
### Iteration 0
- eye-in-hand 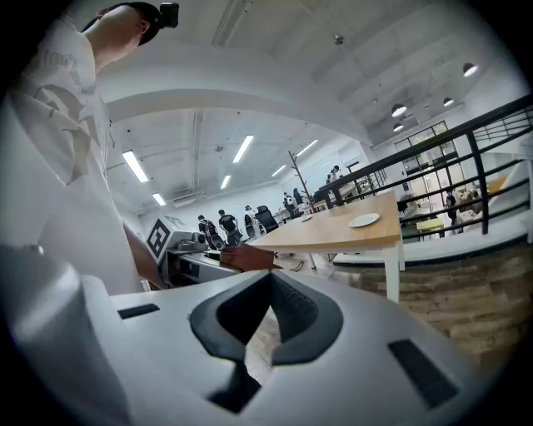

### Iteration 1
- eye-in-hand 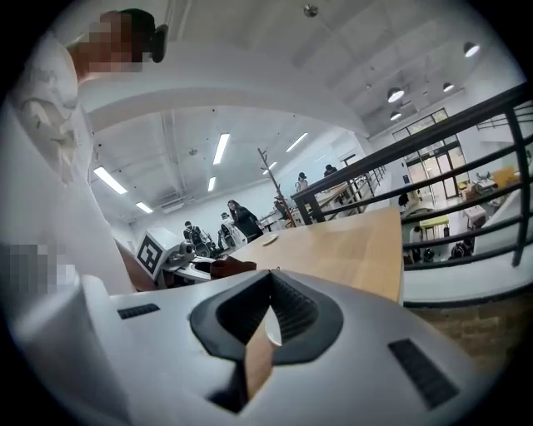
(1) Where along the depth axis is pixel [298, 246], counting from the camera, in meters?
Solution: 0.63
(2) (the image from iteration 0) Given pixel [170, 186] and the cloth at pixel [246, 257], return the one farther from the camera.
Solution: pixel [170, 186]
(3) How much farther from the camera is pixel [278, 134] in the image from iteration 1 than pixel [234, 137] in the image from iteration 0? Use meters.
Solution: 0.85
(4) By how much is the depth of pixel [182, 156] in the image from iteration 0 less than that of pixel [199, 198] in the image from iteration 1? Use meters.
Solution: 2.27
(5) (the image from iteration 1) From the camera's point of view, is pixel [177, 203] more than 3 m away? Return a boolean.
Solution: True
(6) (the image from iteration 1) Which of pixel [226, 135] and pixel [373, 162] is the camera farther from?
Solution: pixel [226, 135]
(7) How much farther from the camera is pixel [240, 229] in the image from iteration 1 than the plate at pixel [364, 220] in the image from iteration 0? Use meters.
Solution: 1.97
